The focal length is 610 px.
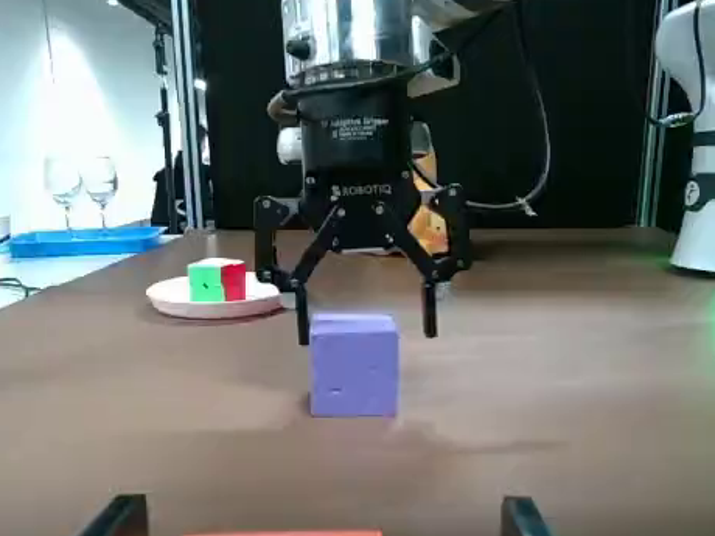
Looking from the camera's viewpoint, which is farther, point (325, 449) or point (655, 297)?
point (655, 297)

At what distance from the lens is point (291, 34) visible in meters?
0.40

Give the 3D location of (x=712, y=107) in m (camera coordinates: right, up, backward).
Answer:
(0.504, 0.226, -0.865)

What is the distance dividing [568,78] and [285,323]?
3.800 feet

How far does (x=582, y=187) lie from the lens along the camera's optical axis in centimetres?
154.4

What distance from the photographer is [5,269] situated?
1.06 metres

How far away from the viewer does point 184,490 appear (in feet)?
1.04

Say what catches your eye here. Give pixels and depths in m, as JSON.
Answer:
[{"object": "purple block", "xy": [355, 367], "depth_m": 0.406}]

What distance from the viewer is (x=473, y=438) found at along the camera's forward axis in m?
0.38

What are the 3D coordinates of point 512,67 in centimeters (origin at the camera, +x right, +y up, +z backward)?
(37.5, 48.5, -149.6)

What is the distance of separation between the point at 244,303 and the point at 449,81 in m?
0.35

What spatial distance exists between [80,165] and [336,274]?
790 mm

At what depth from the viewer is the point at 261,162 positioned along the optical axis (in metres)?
1.55

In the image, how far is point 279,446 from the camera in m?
0.37

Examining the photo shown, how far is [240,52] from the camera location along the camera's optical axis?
151.3cm

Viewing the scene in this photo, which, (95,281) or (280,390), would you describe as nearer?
(280,390)

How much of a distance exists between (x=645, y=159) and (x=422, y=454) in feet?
4.61

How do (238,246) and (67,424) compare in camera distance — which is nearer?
(67,424)
